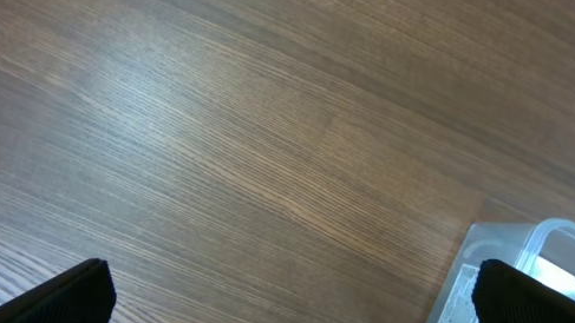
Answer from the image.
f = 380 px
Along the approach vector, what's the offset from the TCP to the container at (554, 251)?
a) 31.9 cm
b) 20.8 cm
b

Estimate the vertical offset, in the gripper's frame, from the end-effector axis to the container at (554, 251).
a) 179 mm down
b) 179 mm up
a

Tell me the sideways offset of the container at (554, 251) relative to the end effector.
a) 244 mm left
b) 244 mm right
b

